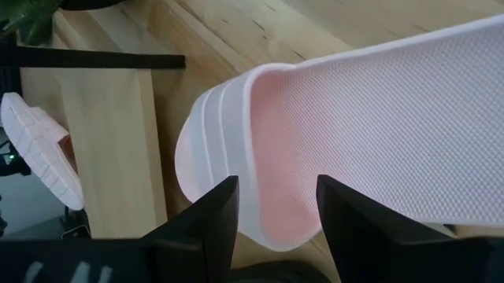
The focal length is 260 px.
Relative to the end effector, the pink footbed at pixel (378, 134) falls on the right.
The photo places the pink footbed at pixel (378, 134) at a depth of 0.139 m.
